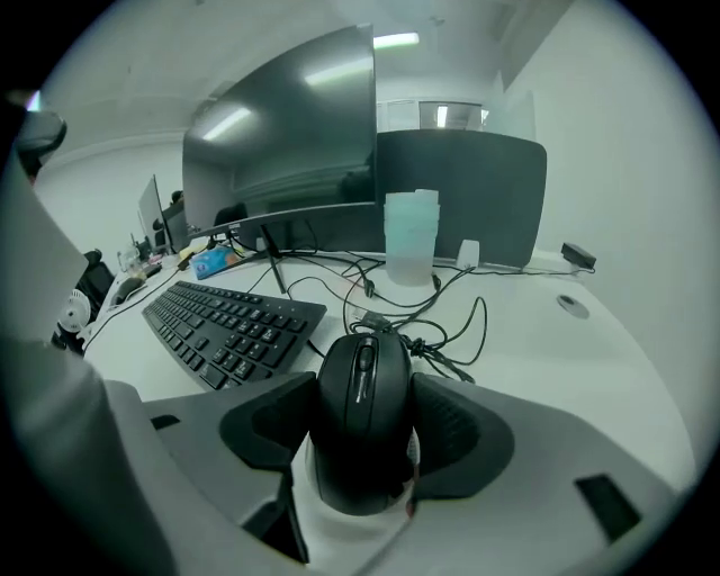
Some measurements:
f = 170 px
Question: i need the depth for point (367, 437)
Answer: 84 mm

